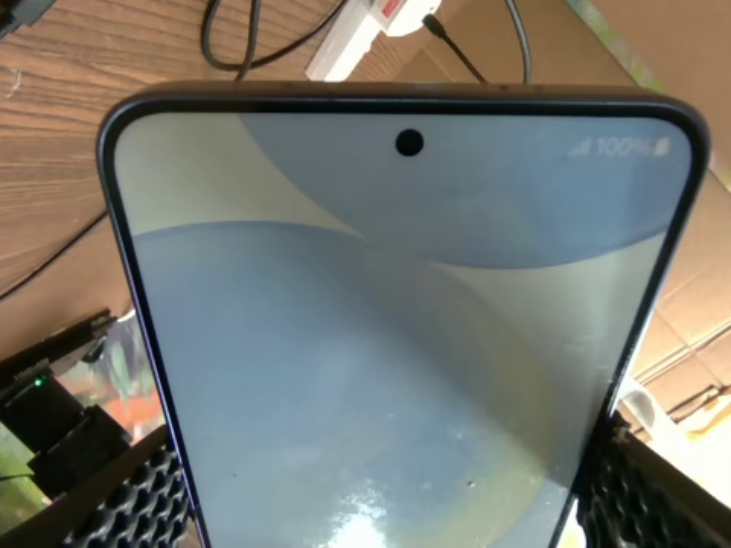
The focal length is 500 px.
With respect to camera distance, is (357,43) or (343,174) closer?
(343,174)

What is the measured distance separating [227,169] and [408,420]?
49 mm

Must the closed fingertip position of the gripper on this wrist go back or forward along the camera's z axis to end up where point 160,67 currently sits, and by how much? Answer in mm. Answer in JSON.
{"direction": "forward", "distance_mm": 206}

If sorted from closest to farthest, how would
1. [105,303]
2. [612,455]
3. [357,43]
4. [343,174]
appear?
[343,174], [612,455], [357,43], [105,303]

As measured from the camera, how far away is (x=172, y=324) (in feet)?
0.238

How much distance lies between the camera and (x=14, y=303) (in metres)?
0.411

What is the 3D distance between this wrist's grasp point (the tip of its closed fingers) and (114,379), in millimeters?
1246

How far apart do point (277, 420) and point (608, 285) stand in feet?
0.180

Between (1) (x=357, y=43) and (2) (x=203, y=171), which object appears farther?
(1) (x=357, y=43)

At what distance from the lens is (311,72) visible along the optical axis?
497mm

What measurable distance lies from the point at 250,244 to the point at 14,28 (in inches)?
7.92

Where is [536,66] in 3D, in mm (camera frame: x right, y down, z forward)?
(289, -351, 831)

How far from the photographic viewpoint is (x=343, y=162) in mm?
60

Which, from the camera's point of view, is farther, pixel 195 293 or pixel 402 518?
pixel 402 518

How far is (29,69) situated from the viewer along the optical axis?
0.223m

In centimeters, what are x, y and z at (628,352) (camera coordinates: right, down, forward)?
(3.9, 1.2, 7.4)

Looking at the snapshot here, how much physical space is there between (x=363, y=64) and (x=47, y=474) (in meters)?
0.578

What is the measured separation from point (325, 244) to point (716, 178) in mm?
983

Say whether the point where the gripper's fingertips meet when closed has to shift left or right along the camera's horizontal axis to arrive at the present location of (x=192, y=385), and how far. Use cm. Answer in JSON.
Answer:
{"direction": "left", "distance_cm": 2.6}

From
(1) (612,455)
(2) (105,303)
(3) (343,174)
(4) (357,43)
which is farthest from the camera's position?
(2) (105,303)

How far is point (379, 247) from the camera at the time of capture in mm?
66

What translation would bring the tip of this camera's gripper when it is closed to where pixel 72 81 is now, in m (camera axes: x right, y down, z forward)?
(-0.149, -0.132, 0.156)

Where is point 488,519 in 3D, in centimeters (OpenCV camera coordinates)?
(2.3, 4.7, 9.4)

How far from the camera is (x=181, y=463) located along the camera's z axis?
0.280ft

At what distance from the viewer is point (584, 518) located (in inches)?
3.39

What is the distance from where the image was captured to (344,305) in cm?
7.1

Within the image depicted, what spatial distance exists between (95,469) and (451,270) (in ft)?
1.758
